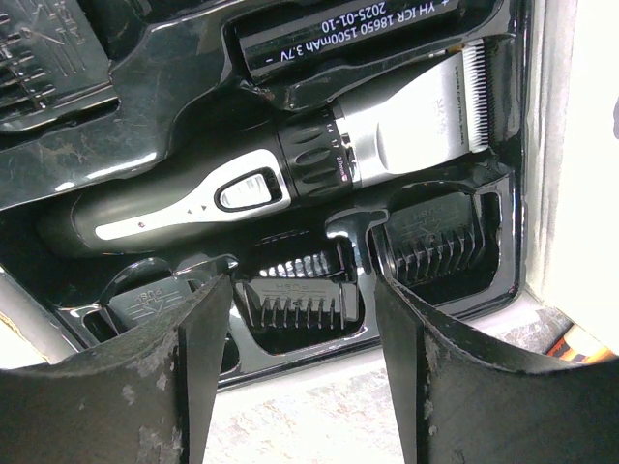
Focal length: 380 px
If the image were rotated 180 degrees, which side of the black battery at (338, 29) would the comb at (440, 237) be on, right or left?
left

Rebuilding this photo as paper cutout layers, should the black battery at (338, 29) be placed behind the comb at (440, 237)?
no

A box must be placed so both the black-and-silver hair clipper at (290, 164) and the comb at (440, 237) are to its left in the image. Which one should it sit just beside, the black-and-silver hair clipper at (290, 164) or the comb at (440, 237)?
the comb

